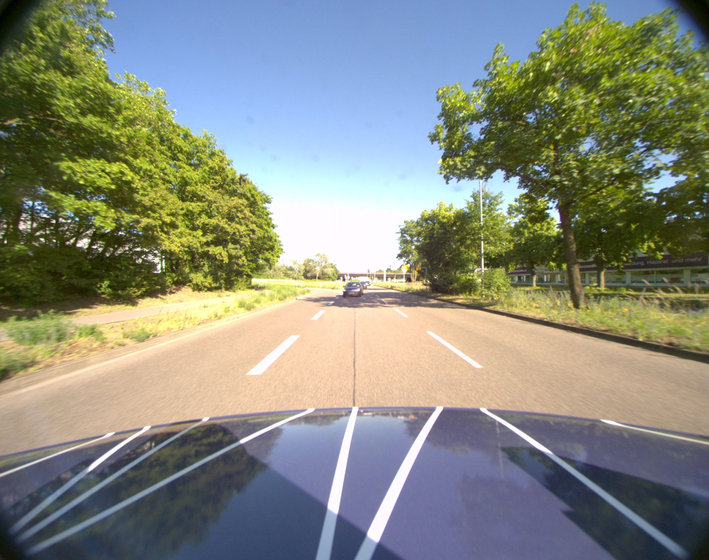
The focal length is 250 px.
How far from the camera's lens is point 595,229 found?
82.7 feet

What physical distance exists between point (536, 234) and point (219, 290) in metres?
41.2

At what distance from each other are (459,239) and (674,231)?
65.2ft

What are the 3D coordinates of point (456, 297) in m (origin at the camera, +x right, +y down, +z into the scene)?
(6.19, 0.93, 15.37)

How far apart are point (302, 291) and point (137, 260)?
15122 millimetres

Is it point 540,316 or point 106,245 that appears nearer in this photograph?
point 540,316

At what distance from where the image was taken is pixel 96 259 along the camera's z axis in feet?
37.0

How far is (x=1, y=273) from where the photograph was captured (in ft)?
24.9

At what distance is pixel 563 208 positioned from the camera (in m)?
9.08

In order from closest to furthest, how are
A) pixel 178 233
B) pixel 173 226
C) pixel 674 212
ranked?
pixel 178 233 → pixel 173 226 → pixel 674 212

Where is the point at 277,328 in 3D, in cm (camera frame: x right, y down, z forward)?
(-281, 164, 895)

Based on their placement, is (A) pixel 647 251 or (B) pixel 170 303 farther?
(A) pixel 647 251

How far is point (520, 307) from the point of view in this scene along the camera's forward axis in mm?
10204

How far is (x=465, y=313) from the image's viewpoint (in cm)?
1133

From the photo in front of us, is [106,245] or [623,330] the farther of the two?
[106,245]

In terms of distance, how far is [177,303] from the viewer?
43.9ft

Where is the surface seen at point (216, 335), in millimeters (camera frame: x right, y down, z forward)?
(-4550, 1705, 8145)

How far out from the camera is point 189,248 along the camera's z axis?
52.9ft

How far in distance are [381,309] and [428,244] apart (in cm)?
930

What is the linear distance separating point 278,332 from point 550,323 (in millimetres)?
8668

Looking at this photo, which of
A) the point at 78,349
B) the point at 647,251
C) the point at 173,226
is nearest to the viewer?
the point at 78,349

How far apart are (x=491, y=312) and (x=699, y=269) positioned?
35.6 meters

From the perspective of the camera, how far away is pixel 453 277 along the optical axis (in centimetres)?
2015
